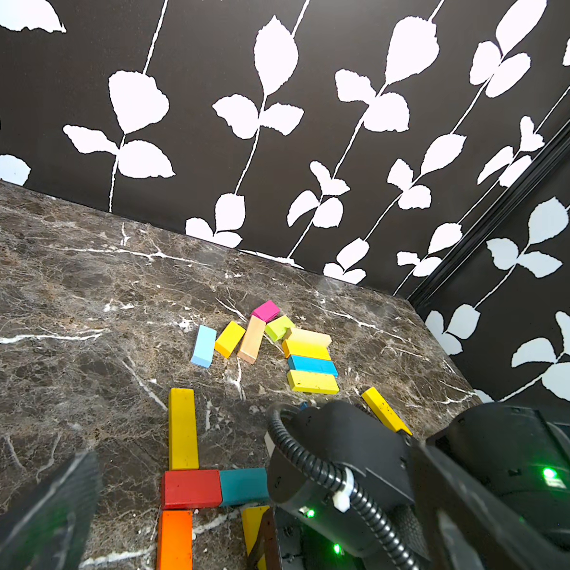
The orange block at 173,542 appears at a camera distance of 29 centimeters.
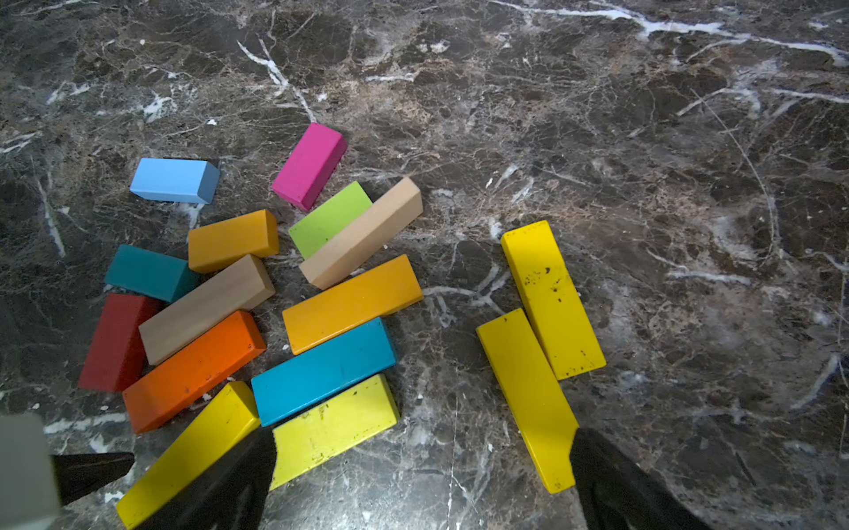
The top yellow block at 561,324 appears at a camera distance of 18 centimeters.
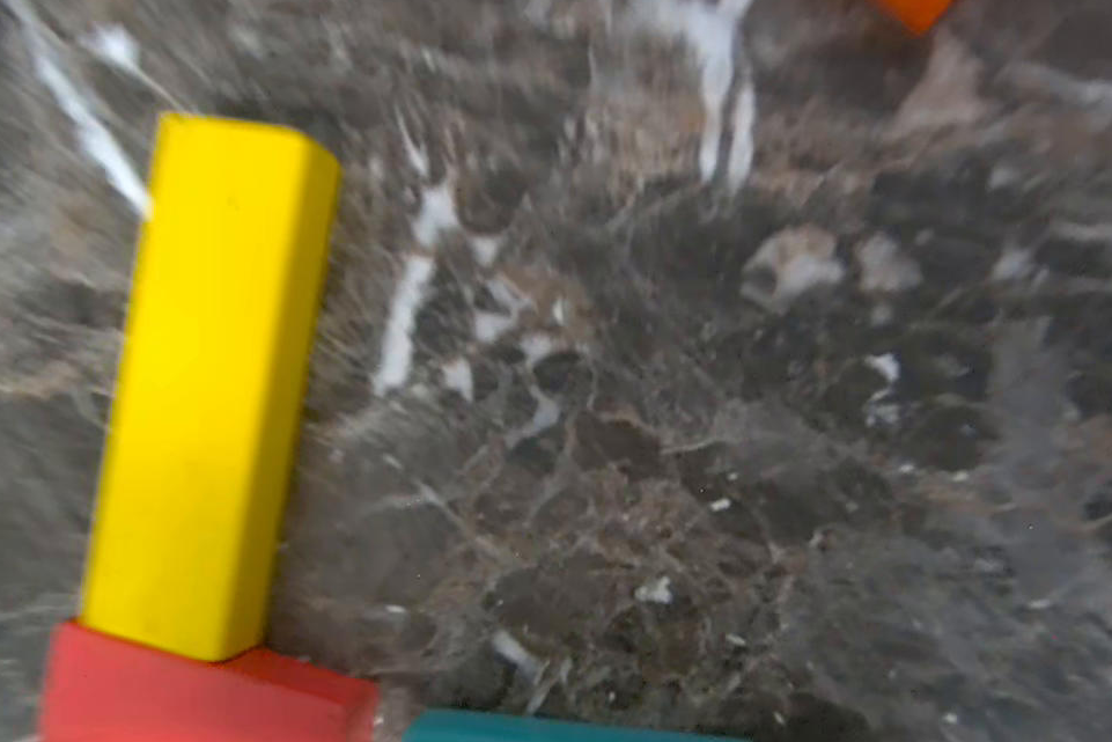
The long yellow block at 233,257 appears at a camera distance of 14 centimeters.
